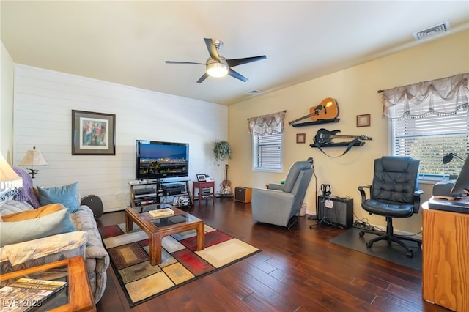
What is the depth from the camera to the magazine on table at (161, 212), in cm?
272.7
